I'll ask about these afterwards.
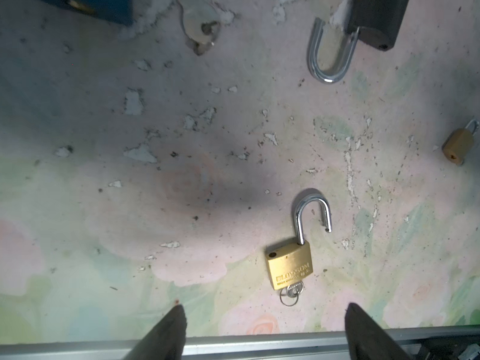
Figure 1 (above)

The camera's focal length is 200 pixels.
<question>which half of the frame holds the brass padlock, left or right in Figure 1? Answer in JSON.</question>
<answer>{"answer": "right"}</answer>
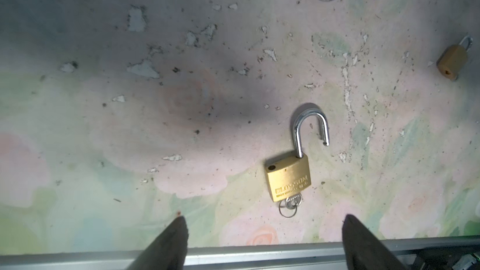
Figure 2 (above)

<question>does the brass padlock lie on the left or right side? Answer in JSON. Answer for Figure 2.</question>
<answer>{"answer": "right"}</answer>
